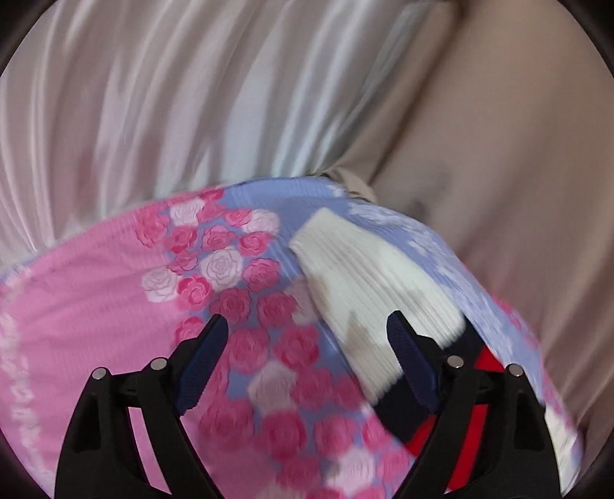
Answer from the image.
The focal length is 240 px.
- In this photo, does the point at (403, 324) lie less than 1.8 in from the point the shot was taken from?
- no
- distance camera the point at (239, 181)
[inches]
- 10.2 in
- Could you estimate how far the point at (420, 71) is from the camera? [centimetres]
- 19.7 cm
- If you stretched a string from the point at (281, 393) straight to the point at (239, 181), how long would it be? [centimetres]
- 22.5 cm
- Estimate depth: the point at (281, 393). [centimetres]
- 16.3 cm
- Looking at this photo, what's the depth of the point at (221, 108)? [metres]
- 0.182 m
